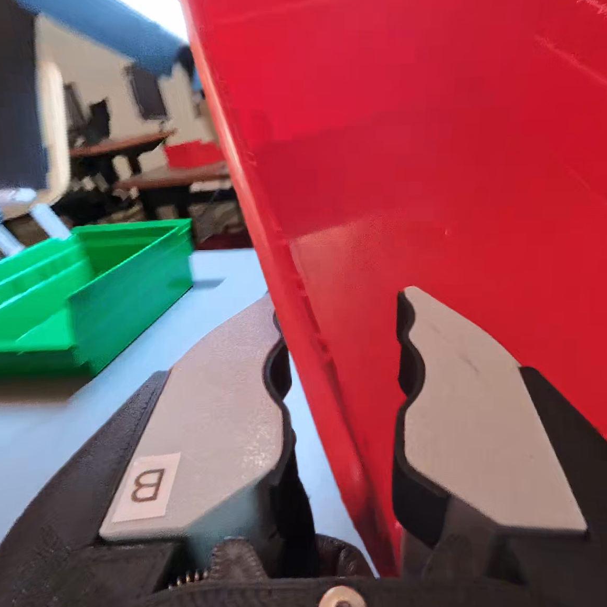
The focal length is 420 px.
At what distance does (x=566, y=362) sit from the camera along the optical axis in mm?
187

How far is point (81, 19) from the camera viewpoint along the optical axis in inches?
27.04

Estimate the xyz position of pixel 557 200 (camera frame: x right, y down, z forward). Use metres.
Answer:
(0.157, -0.061, 0.246)

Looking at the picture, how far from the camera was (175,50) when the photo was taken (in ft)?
2.578

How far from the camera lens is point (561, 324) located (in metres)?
0.199

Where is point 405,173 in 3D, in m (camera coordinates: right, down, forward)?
(0.071, -0.085, 0.280)

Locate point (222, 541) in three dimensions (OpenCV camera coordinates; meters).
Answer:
(-0.011, 0.033, 0.058)

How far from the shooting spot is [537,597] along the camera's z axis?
0.047 m

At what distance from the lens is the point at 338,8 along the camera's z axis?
272 millimetres

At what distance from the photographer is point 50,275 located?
70.6 centimetres

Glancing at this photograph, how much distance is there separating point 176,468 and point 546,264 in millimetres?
220

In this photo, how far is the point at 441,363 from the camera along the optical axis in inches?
3.86

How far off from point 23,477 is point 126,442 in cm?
38.1

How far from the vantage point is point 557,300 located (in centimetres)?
20.7
